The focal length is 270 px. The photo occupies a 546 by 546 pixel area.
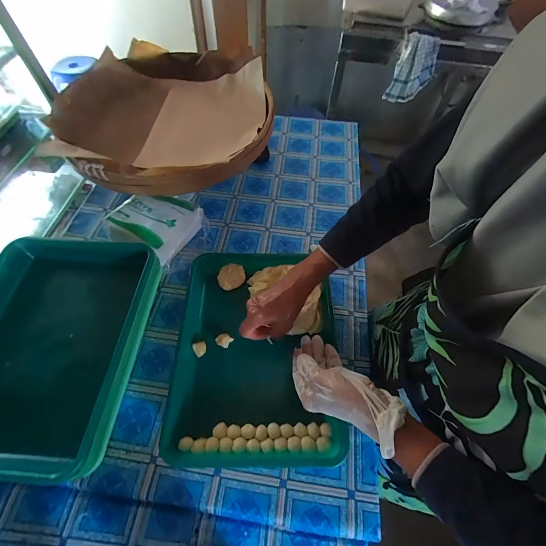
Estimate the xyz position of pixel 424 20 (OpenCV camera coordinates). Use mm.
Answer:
(559, -930, 1008)

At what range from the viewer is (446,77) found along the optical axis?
1.473 m

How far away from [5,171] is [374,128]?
1804mm

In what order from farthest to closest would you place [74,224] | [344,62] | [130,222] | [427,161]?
[344,62] > [74,224] > [130,222] > [427,161]

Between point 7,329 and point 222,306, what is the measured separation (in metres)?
0.350

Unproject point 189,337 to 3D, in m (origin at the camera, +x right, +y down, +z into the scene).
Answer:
(-0.155, 0.118, 0.505)

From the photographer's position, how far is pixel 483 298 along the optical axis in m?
0.199

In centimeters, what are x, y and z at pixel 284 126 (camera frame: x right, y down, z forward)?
(3.4, -44.7, 83.4)

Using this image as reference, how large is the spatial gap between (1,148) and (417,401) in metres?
1.404

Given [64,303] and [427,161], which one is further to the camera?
[64,303]

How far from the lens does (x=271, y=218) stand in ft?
2.161

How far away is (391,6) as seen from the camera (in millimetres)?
1039

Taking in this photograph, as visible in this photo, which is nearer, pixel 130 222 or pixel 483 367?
pixel 483 367

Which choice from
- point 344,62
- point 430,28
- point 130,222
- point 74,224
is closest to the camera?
point 130,222

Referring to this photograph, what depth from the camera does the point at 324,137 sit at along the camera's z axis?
2.670ft

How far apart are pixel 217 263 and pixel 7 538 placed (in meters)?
0.505

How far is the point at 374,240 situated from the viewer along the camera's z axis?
0.406 m

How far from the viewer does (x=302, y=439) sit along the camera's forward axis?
1.371 feet

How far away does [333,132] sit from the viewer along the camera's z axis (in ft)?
2.706

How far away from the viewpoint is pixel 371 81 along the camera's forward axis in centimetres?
129.7

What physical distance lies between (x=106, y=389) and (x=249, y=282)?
29.4 cm

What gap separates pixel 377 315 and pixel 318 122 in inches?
25.07

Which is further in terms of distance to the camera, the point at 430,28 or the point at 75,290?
the point at 430,28
